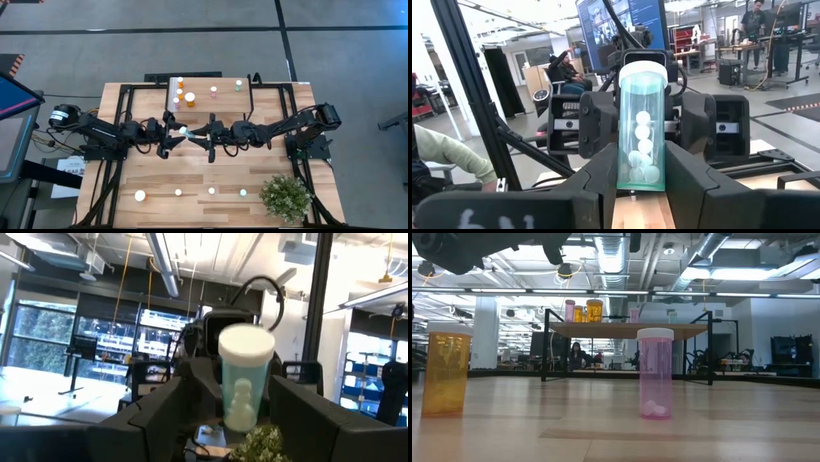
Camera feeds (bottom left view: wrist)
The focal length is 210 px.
how far from the bottle at (x=245, y=385) are the gripper tips right now
Report lengths in centimetres. Just the number.
1.3

